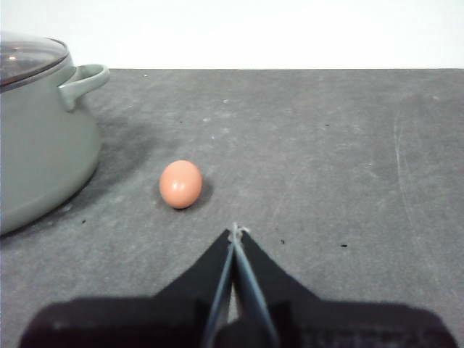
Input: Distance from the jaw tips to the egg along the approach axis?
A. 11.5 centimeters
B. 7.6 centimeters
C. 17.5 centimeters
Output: C.
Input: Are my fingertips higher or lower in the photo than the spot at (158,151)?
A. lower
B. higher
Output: A.
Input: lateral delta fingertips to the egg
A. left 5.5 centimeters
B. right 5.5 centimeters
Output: A.
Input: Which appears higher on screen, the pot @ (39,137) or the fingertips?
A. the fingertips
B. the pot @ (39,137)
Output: B.
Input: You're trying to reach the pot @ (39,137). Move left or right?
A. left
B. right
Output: A.
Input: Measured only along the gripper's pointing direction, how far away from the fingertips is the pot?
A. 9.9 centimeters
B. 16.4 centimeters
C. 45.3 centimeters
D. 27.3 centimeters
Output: B.
